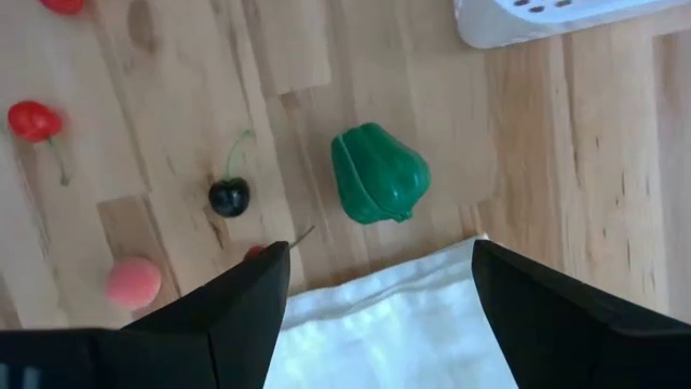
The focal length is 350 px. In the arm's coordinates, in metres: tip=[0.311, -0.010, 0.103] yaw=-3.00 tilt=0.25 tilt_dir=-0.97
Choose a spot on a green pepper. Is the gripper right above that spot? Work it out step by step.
Green pepper: pixel (378, 174)
Going straight down, the gripper lands at: (389, 211)
Offset right in the picture ≈ -0.005 m
Offset up in the picture ≈ 0.019 m
Picture right, in the arm's axes = (cos(yaw), sin(yaw)) = (cos(-3.00), sin(-3.00)) = (-0.990, -0.141)
Picture up, in the arm's axes = (-sin(yaw), cos(yaw)) = (0.141, -0.990)
Move = offset right * picture right + offset up * picture up = -0.005 * (-0.990, -0.141) + 0.019 * (0.141, -0.990) = (0.008, -0.018) m
Goal = tip + move = (0.311, -0.010) + (0.008, -0.018) = (0.319, -0.028) m
Distance to move = sqrt(0.008^2 + (-0.018)^2) = 0.01970 m
Lined up (within 0.02 m)? 0.01970 < 0.02, so yes
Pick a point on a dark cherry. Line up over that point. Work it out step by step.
Dark cherry: pixel (229, 197)
Going straight down, the gripper lands at: (389, 211)
Offset right in the picture ≈ -0.094 m
Offset up in the picture ≈ 0.003 m
Picture right, in the arm's axes = (cos(yaw), sin(yaw)) = (cos(-3.00), sin(-3.00)) = (-0.990, -0.141)
Picture up, in the arm's axes = (-sin(yaw), cos(yaw)) = (0.141, -0.990)
Move = offset right * picture right + offset up * picture up = -0.094 * (-0.990, -0.141) + 0.003 * (0.141, -0.990) = (0.093, 0.010) m
Goal = tip + move = (0.311, -0.010) + (0.093, 0.010) = (0.404, 0.000) m
Distance to move = sqrt(0.093^2 + 0.010^2) = 0.094 m
Lined up before moving (within 0.02 m)? 0.094 >= 0.02, so no
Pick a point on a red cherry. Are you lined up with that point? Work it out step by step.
Red cherry: pixel (32, 121)
Going straight down, the gripper lands at: (389, 211)
Offset right in the picture ≈ -0.215 m
Offset up in the picture ≈ 0.049 m
Picture right, in the arm's axes = (cos(yaw), sin(yaw)) = (cos(-3.00), sin(-3.00)) = (-0.990, -0.141)
Picture up, in the arm's axes = (-sin(yaw), cos(yaw)) = (0.141, -0.990)
Move = offset right * picture right + offset up * picture up = -0.215 * (-0.990, -0.141) + 0.049 * (0.141, -0.990) = (0.220, -0.018) m
Goal = tip + move = (0.311, -0.010) + (0.220, -0.018) = (0.531, -0.028) m
Distance to move = sqrt(0.220^2 + (-0.018)^2) = 0.221 m
Lined up (within 0.02 m)? 0.221 >= 0.02, so no
